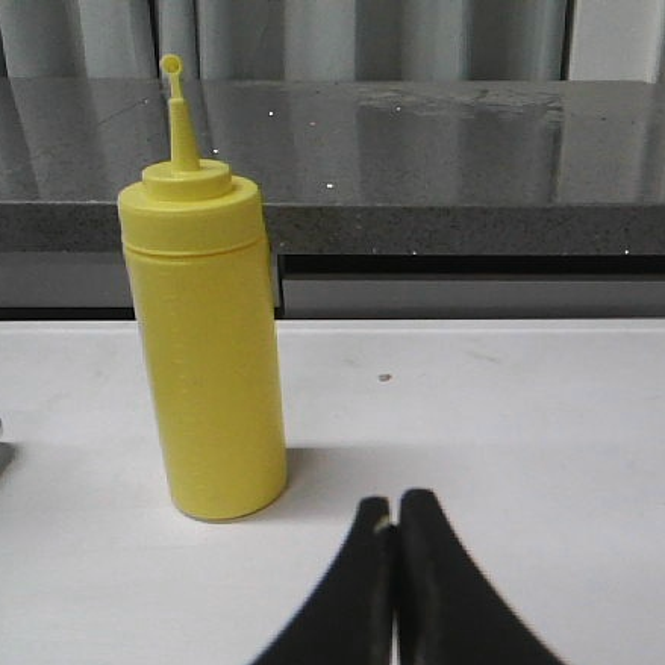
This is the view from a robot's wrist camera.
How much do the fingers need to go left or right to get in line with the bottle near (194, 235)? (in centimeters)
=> 9 to the left
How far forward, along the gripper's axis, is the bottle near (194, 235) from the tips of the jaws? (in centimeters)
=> 21
